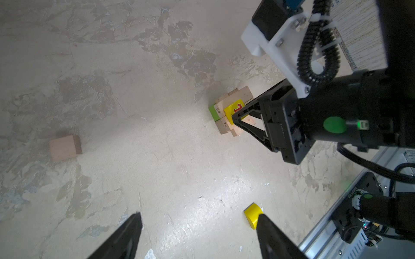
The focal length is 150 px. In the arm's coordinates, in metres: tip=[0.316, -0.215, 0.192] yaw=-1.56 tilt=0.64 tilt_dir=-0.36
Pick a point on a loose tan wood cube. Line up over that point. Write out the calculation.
Loose tan wood cube: pixel (64, 148)
Where the gripper would land: (172, 167)
Offset right in the picture: about -0.157 m
Offset up in the picture: about 0.035 m
Picture right, in the arm's axes = (cos(yaw), sin(yaw)) = (cos(-1.56), sin(-1.56)) = (0.011, -1.000)
Picture up, in the arm's axes = (-sin(yaw), cos(yaw)) = (1.000, 0.011)
Move = offset right * picture right + offset up * picture up = -0.157 * (0.011, -1.000) + 0.035 * (1.000, 0.011) = (0.033, 0.157) m
Target = tip + move = (0.316, -0.215) + (0.033, 0.157) = (0.349, -0.058) m
Distance to move = sqrt(0.033^2 + 0.157^2) = 0.160 m
Lined up before moving (within 0.02 m)? 0.160 >= 0.02, so no
